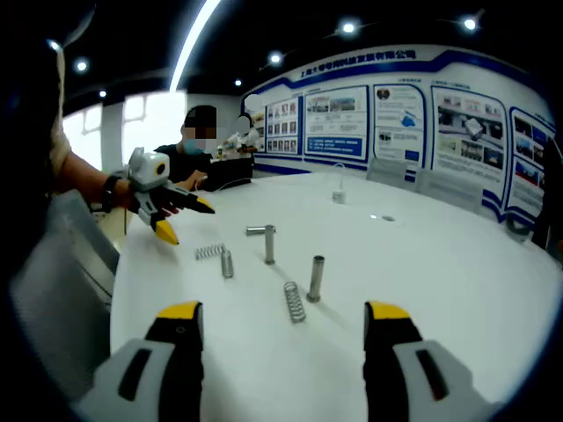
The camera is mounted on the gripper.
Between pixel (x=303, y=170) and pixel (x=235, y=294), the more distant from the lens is pixel (x=303, y=170).
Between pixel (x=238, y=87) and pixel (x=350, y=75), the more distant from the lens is pixel (x=238, y=87).
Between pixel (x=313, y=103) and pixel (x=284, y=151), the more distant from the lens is pixel (x=284, y=151).
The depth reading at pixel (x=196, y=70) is 2.8 m.
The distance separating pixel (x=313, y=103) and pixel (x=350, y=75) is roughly 0.8 m.
